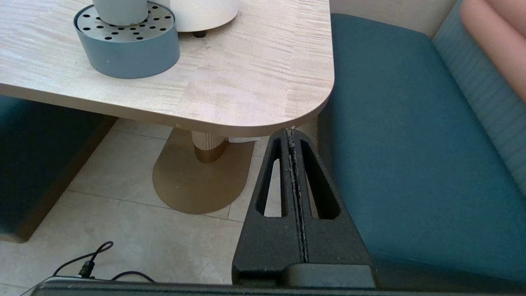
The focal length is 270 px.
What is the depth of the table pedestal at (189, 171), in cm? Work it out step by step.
True span: about 38.8 cm
Edges: (154, 165), (245, 182)
Span in the image = sqrt((245 - 154)^2 + (182 - 165)^2) = 93 px
Depth = focal length * true span / span in the image = 270 * 38.8 / 93 = 112.6 cm
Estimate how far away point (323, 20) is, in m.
0.532
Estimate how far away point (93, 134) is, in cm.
106.7
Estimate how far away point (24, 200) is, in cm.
80.9
